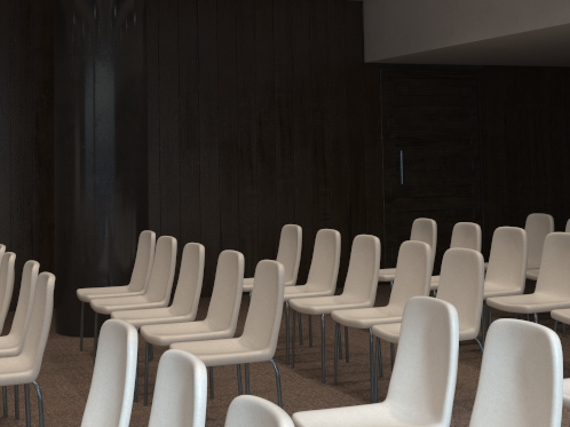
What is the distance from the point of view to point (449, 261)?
600 cm

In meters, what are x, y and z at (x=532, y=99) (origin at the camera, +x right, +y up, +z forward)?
(2.95, 1.37, 12.00)

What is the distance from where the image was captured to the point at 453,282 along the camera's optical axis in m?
5.98

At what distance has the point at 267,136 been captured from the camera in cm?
1065

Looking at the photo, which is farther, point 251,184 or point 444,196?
point 444,196

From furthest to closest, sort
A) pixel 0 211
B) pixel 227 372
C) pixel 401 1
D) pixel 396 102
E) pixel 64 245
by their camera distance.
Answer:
pixel 396 102 > pixel 401 1 > pixel 0 211 > pixel 64 245 > pixel 227 372

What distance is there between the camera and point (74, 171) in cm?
821

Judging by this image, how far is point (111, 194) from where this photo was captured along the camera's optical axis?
822 centimetres

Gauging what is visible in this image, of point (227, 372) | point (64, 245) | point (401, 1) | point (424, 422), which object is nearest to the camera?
point (424, 422)

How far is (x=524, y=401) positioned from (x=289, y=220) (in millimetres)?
7478

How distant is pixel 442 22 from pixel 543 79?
2.92 m

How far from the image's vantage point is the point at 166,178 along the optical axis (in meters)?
10.2

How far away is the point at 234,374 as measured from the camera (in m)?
6.84

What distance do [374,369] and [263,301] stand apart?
0.90 meters

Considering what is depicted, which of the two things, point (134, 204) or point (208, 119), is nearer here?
point (134, 204)

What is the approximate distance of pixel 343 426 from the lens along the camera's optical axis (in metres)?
3.83

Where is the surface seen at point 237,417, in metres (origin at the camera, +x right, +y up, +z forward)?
(-0.11, -0.47, 2.44)

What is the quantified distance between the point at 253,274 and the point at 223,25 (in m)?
2.63

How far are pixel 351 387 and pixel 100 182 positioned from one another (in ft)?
9.57

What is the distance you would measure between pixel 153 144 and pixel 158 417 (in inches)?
288

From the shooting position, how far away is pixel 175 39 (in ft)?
33.5

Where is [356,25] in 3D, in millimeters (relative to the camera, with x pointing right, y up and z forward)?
(797, 2084, 11027)

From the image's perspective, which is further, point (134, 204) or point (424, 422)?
point (134, 204)
